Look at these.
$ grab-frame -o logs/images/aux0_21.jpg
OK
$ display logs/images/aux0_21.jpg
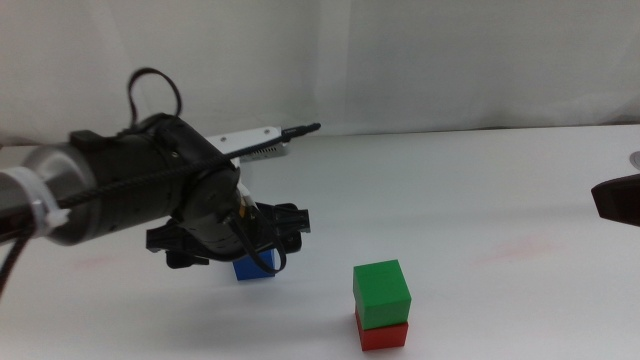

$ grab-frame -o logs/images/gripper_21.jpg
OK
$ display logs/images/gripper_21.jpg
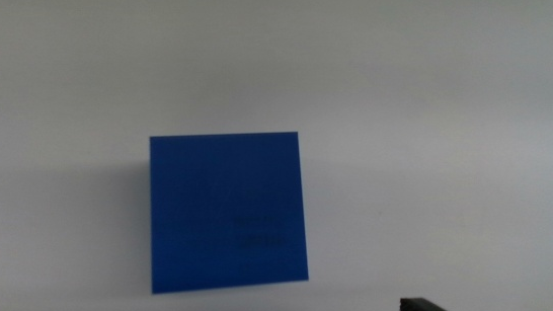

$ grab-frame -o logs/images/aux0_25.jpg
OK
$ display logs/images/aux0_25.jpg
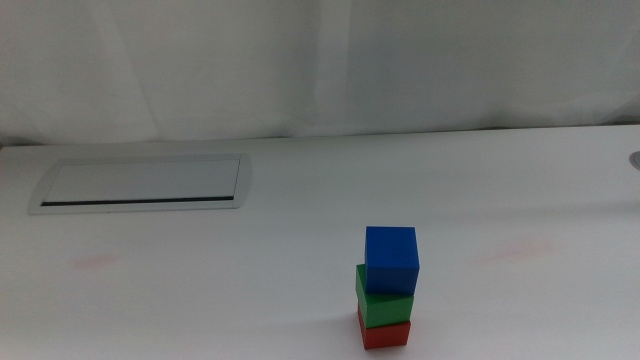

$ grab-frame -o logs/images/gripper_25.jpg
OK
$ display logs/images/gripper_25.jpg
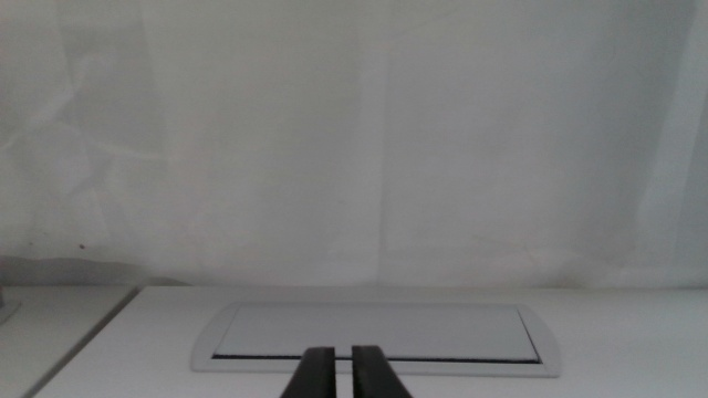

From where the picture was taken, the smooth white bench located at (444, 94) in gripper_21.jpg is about 199 mm away.
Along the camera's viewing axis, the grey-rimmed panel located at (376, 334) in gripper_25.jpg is 490 mm out.
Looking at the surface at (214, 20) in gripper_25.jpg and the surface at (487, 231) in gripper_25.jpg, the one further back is the surface at (487, 231) in gripper_25.jpg.
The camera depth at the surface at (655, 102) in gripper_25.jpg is 487 mm.
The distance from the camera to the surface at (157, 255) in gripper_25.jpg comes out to 604 mm.
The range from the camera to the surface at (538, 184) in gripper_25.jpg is 529 mm.
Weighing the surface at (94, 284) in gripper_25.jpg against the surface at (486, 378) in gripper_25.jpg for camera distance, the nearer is the surface at (486, 378) in gripper_25.jpg.
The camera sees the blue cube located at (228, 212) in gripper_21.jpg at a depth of 147 mm.
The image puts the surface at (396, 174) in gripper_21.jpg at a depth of 197 mm.
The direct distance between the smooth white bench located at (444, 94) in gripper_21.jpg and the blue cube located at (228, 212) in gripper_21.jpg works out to 111 mm.
